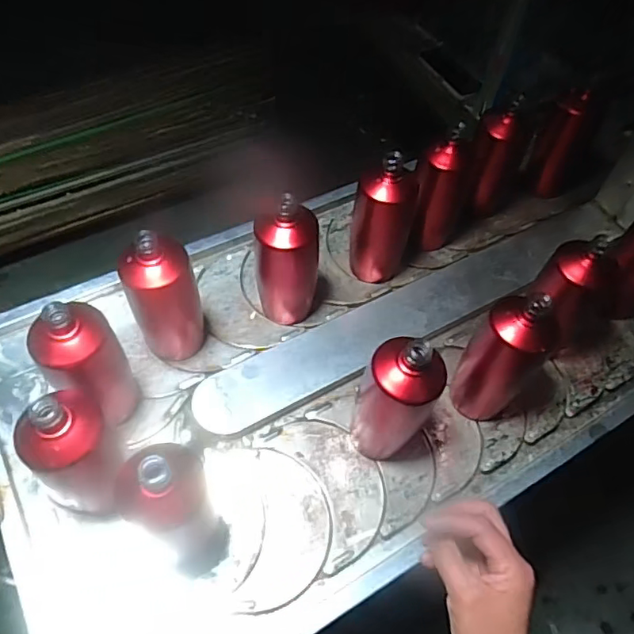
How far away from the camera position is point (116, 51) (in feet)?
4.617

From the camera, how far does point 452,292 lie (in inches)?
32.30

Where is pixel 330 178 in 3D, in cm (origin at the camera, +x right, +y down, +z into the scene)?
(4.8, -47.7, 190.3)

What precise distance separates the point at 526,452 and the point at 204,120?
1.320m

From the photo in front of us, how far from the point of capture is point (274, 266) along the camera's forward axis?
0.706 metres

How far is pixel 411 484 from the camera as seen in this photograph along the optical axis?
669mm

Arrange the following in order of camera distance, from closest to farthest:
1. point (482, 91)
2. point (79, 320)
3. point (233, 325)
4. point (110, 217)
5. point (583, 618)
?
point (79, 320)
point (233, 325)
point (482, 91)
point (583, 618)
point (110, 217)

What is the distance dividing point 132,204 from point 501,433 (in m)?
1.329

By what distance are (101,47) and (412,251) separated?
1.047 m

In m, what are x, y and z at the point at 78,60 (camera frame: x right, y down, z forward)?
(-0.598, -0.644, 1.384)

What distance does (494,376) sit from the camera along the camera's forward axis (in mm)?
674

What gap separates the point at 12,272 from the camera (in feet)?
5.288

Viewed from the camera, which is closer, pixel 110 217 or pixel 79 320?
pixel 79 320

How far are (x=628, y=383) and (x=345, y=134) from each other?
1.313 metres

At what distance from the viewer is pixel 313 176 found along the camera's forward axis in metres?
1.912

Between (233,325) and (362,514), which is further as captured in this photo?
(233,325)

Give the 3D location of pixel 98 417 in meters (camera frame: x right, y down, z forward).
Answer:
(-0.206, 0.095, 0.521)

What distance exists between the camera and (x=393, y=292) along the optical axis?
817 millimetres

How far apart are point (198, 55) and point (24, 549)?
1336 mm

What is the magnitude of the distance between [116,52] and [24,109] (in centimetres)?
27.2

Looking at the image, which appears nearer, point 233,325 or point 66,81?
point 233,325

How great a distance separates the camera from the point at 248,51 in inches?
61.58

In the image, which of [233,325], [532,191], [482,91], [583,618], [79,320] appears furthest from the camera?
[583,618]
